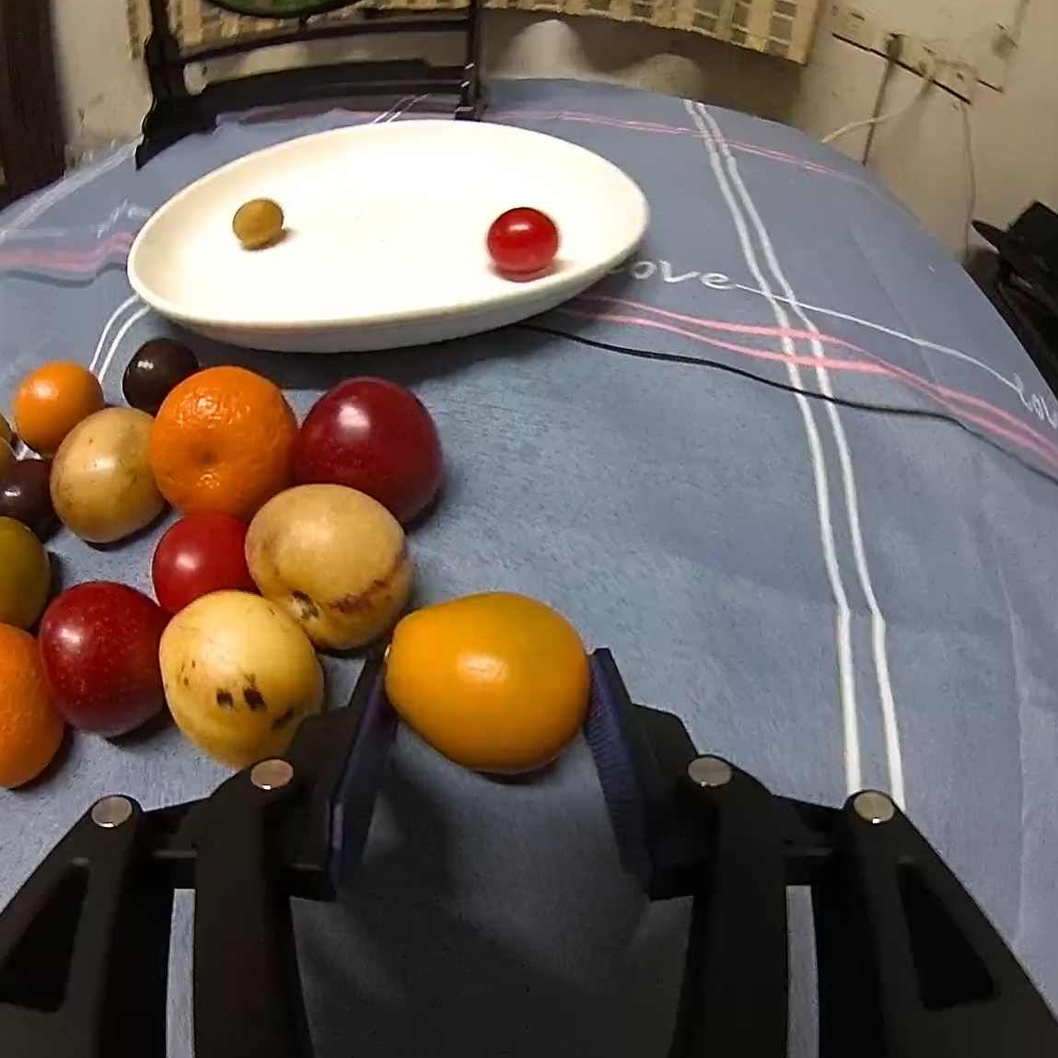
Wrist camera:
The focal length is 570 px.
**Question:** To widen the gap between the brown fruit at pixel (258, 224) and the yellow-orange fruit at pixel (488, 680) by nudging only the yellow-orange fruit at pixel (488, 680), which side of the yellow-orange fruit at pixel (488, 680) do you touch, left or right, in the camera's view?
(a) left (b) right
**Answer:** a

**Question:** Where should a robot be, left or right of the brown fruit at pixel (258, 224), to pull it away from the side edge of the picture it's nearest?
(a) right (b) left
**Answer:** a

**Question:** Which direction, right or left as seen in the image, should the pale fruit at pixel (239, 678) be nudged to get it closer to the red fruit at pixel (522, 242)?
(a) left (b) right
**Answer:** b

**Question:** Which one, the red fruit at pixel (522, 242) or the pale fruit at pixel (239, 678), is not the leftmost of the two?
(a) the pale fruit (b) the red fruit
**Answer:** b

